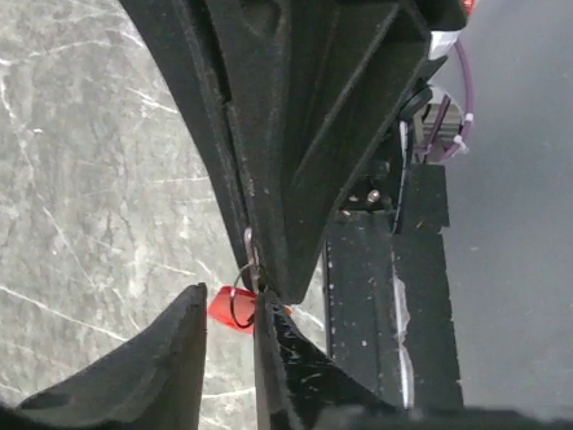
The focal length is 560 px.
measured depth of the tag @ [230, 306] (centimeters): 16.7
